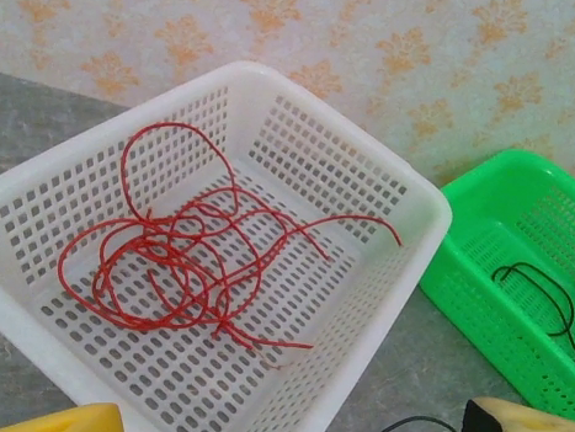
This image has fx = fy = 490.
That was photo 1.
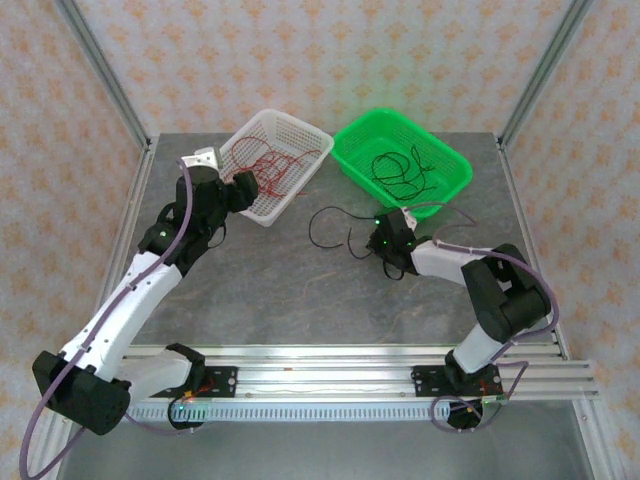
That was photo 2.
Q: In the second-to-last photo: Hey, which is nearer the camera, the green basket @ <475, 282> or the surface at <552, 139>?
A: That's the green basket @ <475, 282>.
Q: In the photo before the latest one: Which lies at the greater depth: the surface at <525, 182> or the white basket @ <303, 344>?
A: Probably the surface at <525, 182>.
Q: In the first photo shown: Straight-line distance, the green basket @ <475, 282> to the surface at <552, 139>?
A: Approximately 26 centimeters.
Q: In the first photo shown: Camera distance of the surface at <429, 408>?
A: The camera is 44 centimeters from the surface at <429, 408>.
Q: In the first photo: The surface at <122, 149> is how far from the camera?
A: About 40 centimeters.
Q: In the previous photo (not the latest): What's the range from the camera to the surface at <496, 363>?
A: That's 48 centimeters.
